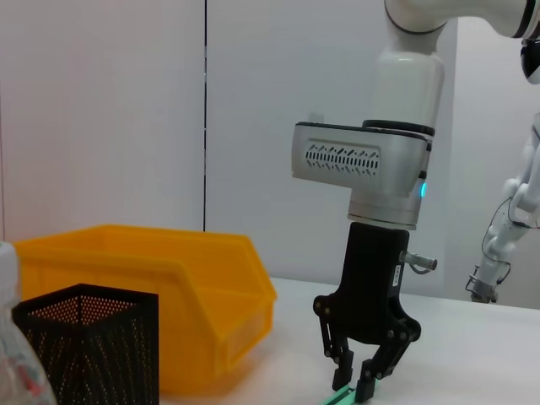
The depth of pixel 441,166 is 76.7 cm.
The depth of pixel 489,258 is 187.0 cm.
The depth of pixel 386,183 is 36.5 cm.
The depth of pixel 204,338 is 41.0 cm.
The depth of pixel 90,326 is 29.4 cm.
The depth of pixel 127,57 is 69.0 cm.
